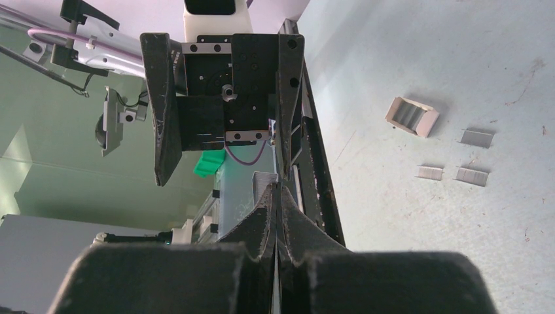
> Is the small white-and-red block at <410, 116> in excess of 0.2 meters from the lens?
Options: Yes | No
Yes
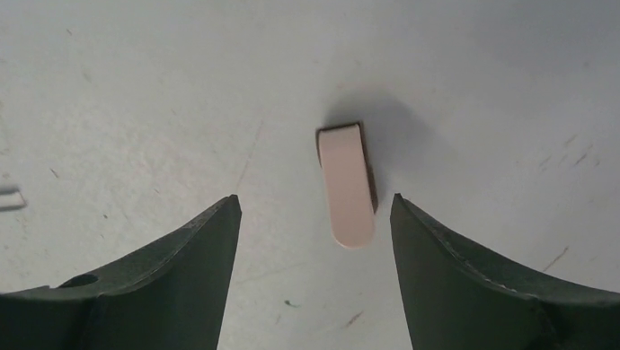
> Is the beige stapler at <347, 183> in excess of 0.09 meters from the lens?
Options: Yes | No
Yes
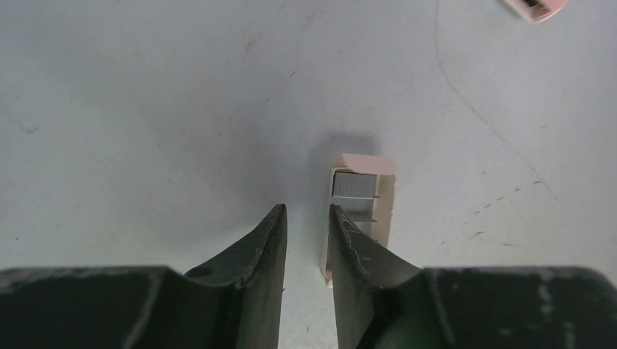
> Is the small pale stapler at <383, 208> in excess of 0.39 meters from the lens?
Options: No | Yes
No
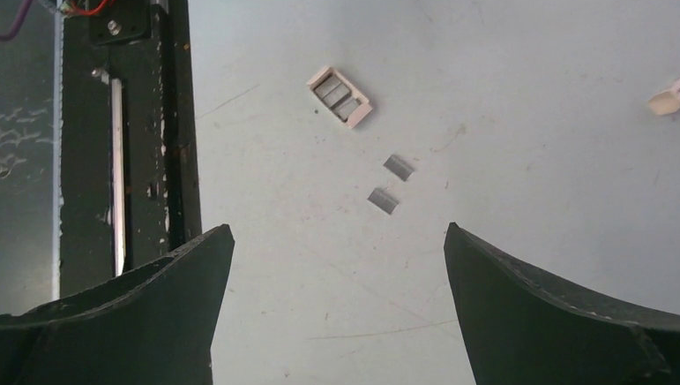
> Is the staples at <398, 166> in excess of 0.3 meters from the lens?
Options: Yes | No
Yes
